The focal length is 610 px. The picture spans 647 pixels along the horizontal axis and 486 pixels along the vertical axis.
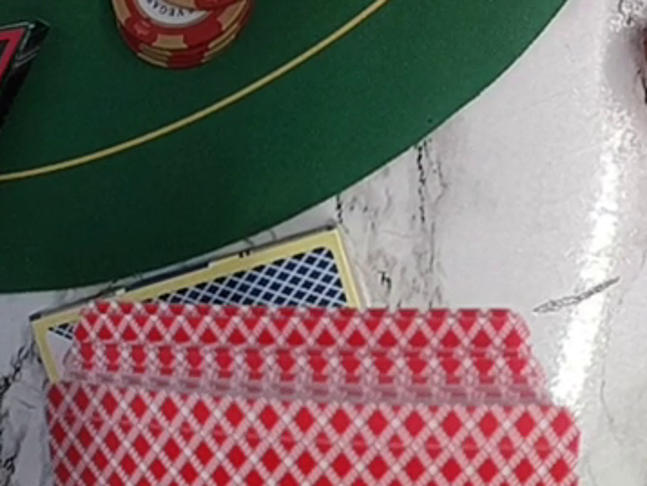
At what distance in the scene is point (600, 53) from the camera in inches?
6.47

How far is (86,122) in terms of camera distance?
170mm

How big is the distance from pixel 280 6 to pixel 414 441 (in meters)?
0.14

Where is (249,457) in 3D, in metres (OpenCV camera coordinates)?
(-0.008, 0.023, 0.063)

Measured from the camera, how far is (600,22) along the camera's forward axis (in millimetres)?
164

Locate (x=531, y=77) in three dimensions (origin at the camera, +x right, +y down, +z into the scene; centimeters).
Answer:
(6.1, -4.8, 16.6)

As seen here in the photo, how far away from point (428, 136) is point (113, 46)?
96 mm

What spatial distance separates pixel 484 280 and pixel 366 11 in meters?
0.08

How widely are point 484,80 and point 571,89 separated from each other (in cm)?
2.7

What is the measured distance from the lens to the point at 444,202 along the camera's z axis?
170 millimetres

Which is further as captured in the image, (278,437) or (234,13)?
(234,13)

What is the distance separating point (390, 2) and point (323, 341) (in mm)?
121

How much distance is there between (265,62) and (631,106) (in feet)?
0.36

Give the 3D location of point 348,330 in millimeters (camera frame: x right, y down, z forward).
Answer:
(3, 11, 75)

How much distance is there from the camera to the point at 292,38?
16.5 cm

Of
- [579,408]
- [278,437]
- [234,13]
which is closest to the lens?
[278,437]

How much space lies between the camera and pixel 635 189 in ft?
0.55

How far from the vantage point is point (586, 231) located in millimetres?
169

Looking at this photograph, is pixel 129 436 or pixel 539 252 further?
pixel 539 252

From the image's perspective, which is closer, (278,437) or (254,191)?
(278,437)

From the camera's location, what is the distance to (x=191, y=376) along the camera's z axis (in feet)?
0.23

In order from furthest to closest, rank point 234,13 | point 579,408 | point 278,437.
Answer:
point 579,408 > point 234,13 > point 278,437

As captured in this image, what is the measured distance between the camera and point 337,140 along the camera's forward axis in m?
0.17
